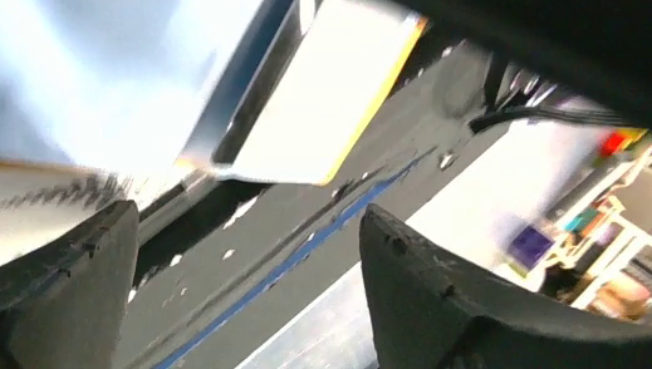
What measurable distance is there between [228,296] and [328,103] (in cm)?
10.8

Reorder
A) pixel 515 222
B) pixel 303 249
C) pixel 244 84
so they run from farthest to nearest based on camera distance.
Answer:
pixel 515 222
pixel 303 249
pixel 244 84

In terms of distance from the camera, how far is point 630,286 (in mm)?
3284

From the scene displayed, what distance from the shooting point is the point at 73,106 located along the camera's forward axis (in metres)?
0.097

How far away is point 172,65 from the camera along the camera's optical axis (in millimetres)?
108

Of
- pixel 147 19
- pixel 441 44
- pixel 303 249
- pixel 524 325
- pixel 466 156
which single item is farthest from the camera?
pixel 466 156

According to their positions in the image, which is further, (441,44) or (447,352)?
(441,44)

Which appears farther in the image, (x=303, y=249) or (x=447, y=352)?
(x=303, y=249)

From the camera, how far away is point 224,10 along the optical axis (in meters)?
0.108

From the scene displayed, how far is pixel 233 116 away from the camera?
0.131 m

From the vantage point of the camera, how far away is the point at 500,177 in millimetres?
422

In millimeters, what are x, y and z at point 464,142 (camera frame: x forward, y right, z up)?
(303, 73, 23)

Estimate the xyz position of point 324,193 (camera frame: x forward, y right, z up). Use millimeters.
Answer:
(231, -1, -4)

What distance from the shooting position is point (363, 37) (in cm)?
14.9

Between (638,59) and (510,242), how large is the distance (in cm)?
64.0

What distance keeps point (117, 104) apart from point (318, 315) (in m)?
0.243

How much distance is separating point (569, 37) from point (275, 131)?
11.2cm

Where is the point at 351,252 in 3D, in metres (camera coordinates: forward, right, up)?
(0.293, 0.012, -0.036)

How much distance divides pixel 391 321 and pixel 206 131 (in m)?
0.060

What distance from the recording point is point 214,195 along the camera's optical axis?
17.7cm

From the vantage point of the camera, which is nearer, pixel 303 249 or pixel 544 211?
pixel 303 249

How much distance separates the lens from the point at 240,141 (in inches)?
5.48

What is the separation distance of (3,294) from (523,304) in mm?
77
